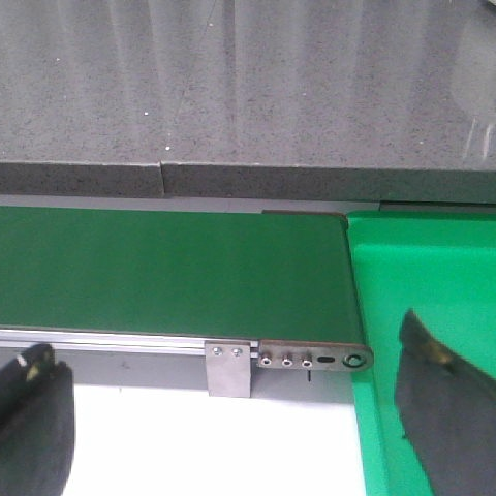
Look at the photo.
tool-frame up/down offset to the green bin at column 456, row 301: down by 154 mm
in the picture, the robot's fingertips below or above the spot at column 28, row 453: above
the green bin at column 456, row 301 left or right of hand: right
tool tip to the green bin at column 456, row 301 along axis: 331 mm
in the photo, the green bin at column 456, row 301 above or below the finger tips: above
